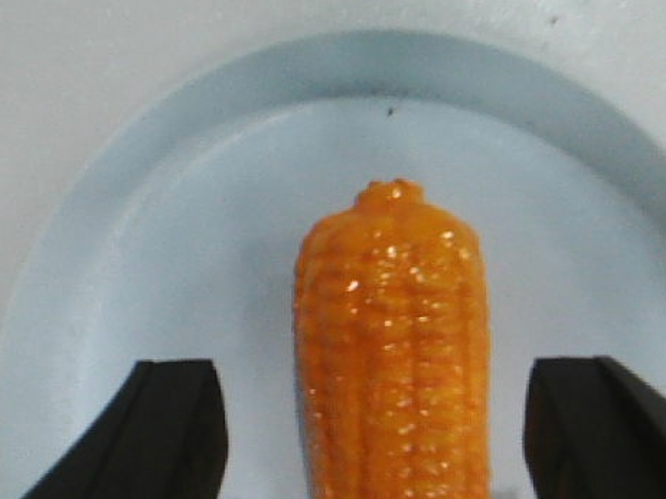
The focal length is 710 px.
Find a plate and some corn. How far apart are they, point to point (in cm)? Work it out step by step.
Plate: at (116, 268), depth ≈ 19.4 cm
Corn: at (391, 328), depth ≈ 15.0 cm
Difference in the image plane ≈ 7.4 cm
Depth difference = 19.4 - 15.0 = 4.4 cm
Total distance = sqrt(difference in the image plane^2 + depth difference^2) = sqrt(7.4^2 + 4.4^2) = 8.6 cm
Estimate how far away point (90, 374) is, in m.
0.19
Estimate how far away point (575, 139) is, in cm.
18.6
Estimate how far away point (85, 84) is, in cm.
20.0
